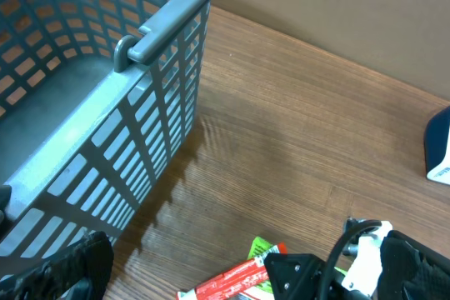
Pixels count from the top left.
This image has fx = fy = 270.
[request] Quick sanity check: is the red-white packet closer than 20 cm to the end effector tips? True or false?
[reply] false
